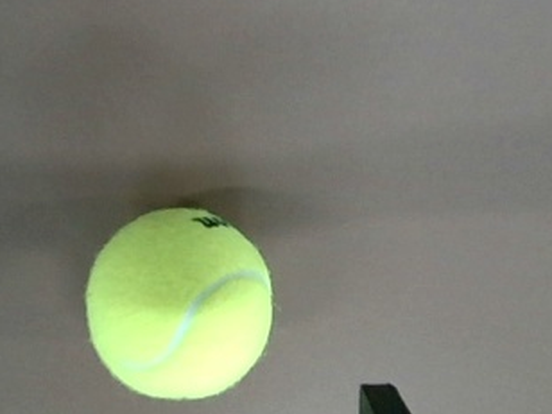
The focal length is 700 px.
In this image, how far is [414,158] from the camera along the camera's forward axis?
10.78 inches

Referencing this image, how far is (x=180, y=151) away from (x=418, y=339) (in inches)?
5.47

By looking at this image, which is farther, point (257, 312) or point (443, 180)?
point (443, 180)

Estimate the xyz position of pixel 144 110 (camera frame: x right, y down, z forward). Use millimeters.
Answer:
(-49, -36, 251)

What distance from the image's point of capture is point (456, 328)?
31.9 cm

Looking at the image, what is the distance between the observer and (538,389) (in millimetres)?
341

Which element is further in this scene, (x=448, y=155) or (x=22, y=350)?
(x=22, y=350)

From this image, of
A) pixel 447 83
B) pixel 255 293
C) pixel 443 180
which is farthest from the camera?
pixel 443 180

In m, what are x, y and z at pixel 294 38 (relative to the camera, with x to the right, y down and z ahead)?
(0.006, -0.060, 0.244)

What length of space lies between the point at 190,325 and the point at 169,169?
0.07m

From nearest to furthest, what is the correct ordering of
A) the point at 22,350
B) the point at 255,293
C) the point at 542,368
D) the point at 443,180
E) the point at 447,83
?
1. the point at 255,293
2. the point at 447,83
3. the point at 443,180
4. the point at 22,350
5. the point at 542,368

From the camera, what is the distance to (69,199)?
0.27 meters

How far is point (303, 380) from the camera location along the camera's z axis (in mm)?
325

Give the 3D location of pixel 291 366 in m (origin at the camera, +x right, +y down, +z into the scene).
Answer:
(0.006, 0.071, 0.320)

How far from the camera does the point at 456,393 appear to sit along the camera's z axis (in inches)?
13.31

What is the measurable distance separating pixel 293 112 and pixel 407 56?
0.150ft

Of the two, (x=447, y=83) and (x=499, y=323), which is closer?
(x=447, y=83)

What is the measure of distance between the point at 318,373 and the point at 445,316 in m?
0.06

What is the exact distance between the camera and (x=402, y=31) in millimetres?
247

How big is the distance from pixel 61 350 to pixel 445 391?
0.18m

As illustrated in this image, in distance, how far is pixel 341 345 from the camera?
317 millimetres

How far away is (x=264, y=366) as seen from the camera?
0.32 metres

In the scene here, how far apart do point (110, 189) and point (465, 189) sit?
0.14 metres
